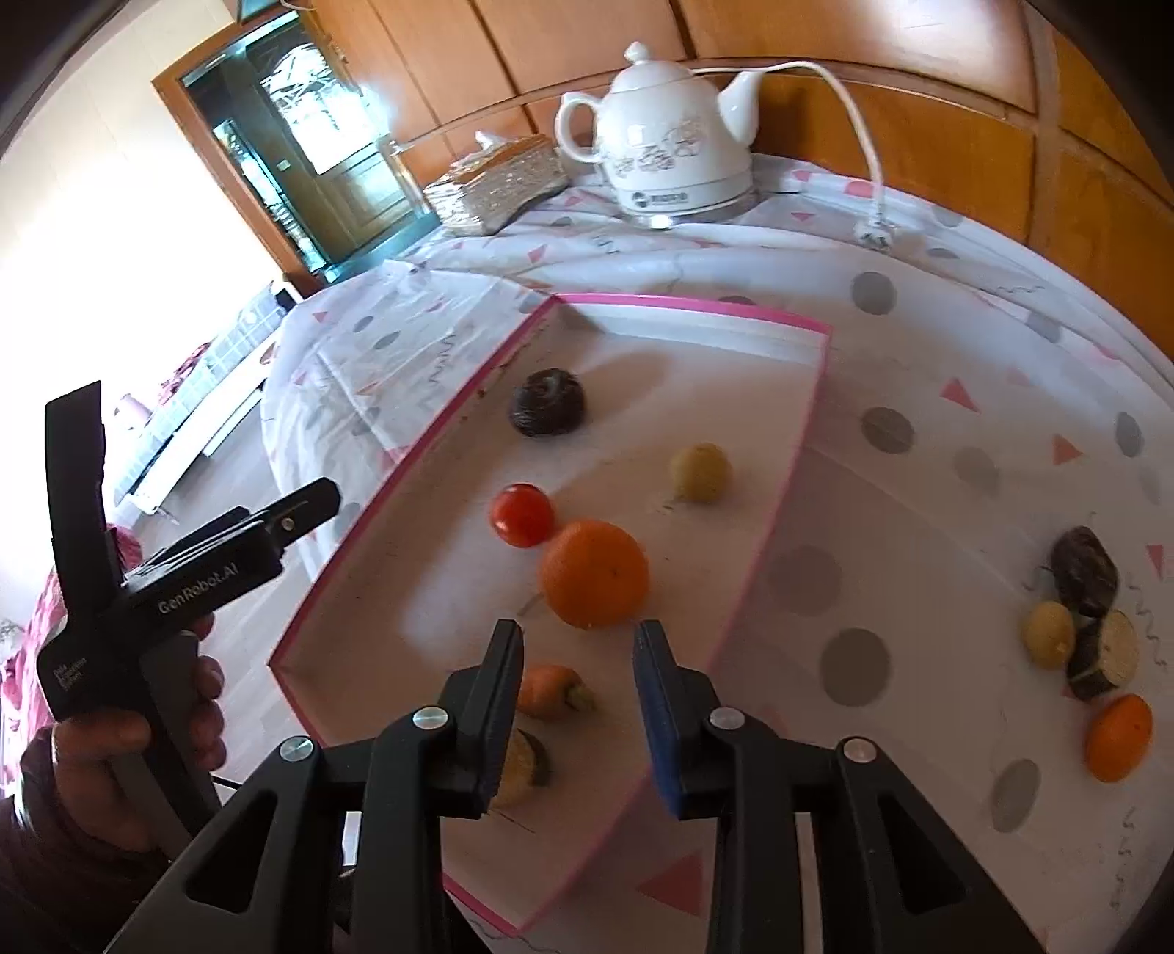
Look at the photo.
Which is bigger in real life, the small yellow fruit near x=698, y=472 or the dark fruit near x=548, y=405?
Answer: the dark fruit
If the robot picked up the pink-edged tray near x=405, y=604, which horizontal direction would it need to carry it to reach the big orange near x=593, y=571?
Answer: right
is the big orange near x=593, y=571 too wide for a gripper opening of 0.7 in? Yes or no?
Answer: yes
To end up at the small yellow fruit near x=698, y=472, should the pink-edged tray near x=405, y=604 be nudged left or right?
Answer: right
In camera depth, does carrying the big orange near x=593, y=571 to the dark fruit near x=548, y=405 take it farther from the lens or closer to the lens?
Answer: farther
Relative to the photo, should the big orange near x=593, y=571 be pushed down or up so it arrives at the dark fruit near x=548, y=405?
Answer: up
